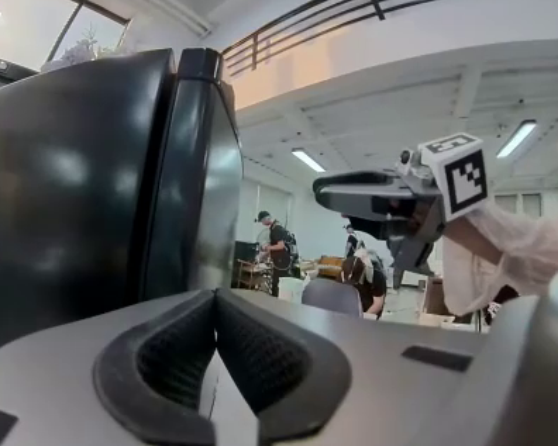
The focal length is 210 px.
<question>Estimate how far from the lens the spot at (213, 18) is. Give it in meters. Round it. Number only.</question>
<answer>2.8</answer>
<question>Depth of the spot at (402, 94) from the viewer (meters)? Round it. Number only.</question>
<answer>2.1</answer>
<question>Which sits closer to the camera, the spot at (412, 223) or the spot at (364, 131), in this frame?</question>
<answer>spot at (412, 223)</answer>
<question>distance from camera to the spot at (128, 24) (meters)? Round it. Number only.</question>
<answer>2.0</answer>
